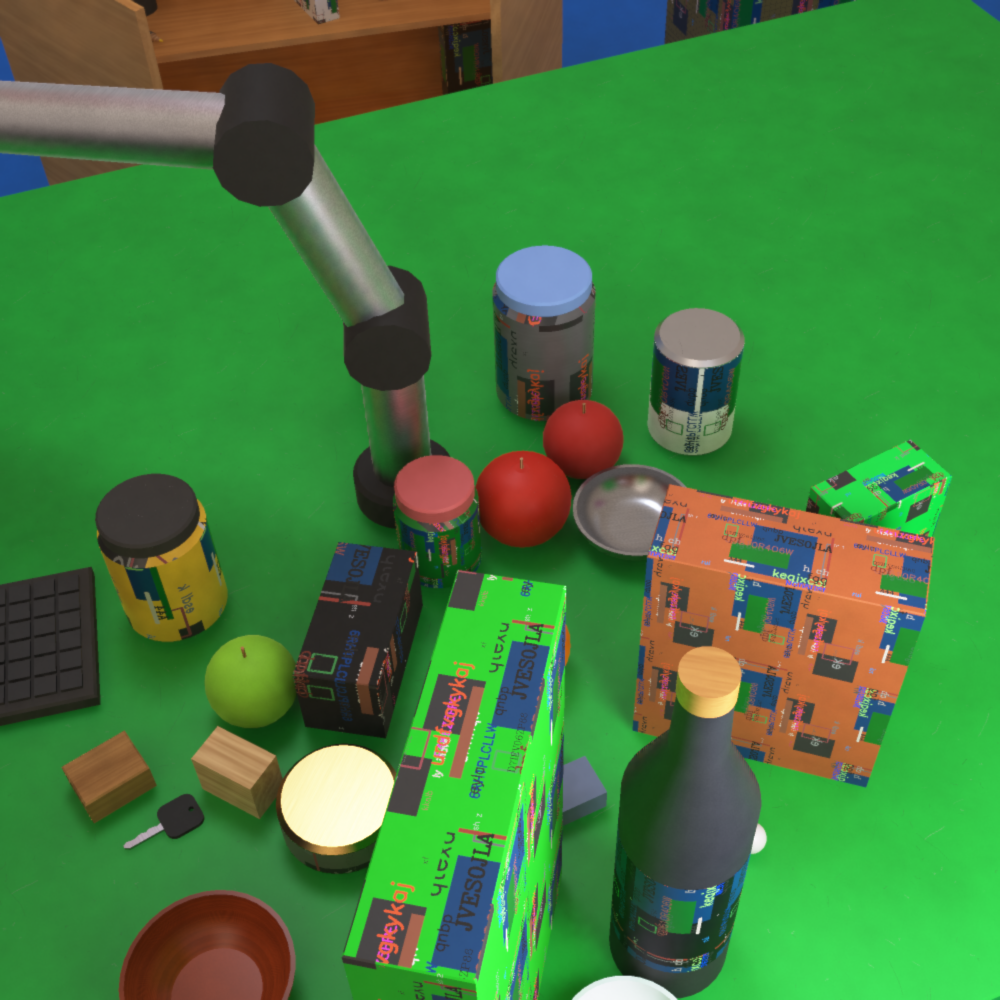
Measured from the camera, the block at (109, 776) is 91.6 cm away.
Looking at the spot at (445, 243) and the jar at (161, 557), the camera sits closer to the jar at (161, 557).
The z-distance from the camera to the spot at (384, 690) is 93.6 cm.
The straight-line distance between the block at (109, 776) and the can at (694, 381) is 54.3 cm.
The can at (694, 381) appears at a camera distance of 107.6 cm.
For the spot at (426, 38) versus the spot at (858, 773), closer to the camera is the spot at (858, 773).
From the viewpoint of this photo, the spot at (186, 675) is 100.4 cm away.
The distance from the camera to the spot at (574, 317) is 109.5 cm.
